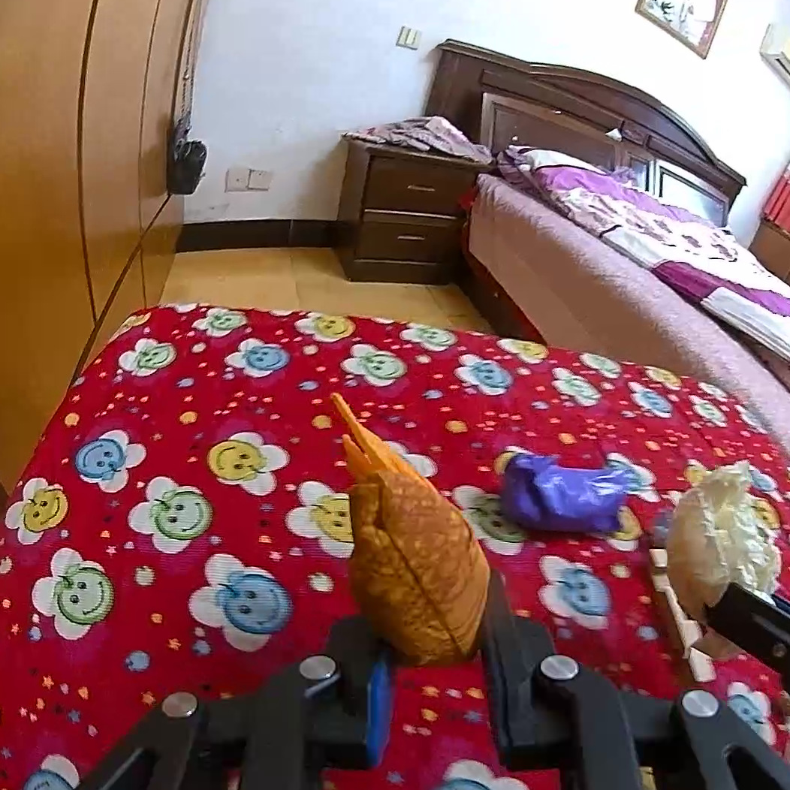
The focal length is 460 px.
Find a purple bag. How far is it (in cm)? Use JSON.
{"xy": [559, 495], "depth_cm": 20.9}
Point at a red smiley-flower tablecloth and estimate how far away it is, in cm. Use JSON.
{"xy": [211, 491], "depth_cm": 19.0}
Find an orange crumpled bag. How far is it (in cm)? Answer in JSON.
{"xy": [414, 567], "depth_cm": 7.8}
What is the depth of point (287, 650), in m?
0.152
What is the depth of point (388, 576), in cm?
7.7
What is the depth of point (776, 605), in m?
0.126
